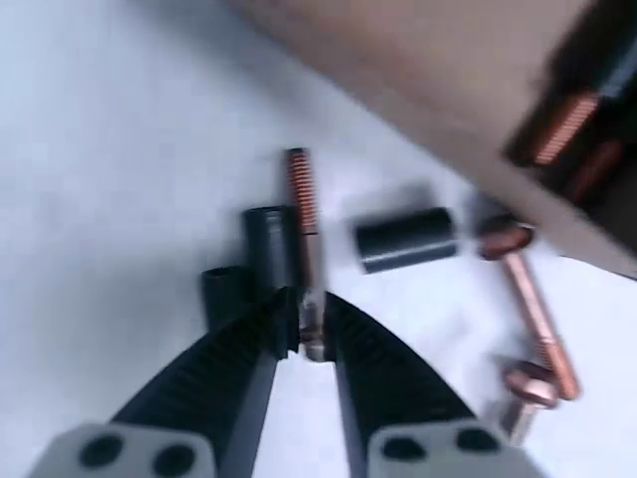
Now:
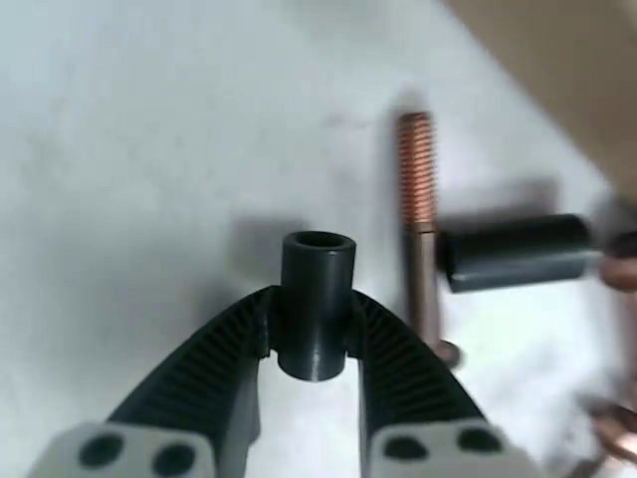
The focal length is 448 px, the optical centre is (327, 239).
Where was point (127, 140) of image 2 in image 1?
[115, 186]
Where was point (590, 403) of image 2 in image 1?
[501, 361]
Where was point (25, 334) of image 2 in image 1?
[43, 344]
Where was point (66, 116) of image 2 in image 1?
[69, 172]
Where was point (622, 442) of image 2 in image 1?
[529, 388]
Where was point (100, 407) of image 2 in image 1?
[104, 401]
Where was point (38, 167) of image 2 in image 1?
[50, 212]
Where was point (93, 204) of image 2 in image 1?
[92, 236]
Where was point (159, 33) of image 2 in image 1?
[133, 108]
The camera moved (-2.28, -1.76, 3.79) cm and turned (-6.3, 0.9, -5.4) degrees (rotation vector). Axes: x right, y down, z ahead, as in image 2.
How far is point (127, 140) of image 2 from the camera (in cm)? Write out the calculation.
Match in image 1: (115, 186)
Lens distortion: small
Corrected for the turn = (115, 186) rotated by (6.3, -0.9, 5.4) degrees = (110, 114)
Disparity in y = 114 − 140 = -26 px
Pixels from centre = 114 − 239 = -125 px
Depth = (focal length × move down − pixels from centre × move ahead) / disparity = (448 × (-1.76) − (-125) × 3.79) / (-26) = (-788.48 − (-473.75)) / (-26) = -314.73 / (-26) = 12.1 cm
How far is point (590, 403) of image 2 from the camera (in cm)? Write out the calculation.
Match in image 1: (501, 361)
Lens distortion: small
Corrected for the turn = (501, 361) rotated by (6.3, -0.9, 5.4) degrees = (479, 324)
Disparity in x = 479 − 590 = -111 px
Pixels from centre = 479 − 327 = 152 px
Depth = (focal length × move right − pixels from centre × move ahead) / disparity = (448 × (-2.28) − 152 × 3.79) / (-111) = (-1021.44 − 576.08) / (-111) = -1597.52 / (-111) = 14.4 cm
